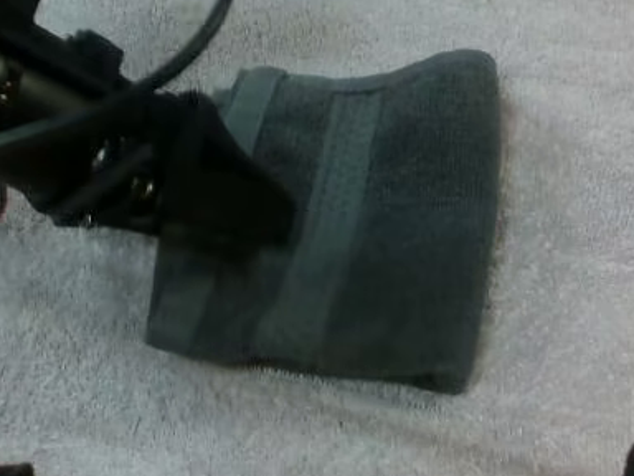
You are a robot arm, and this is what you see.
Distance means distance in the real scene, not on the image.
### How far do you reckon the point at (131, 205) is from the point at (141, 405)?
4.3 inches.

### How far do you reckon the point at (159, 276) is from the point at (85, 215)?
3.5 inches.

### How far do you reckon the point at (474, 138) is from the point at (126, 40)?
8.0 inches.

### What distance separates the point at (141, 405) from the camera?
17.8 inches.

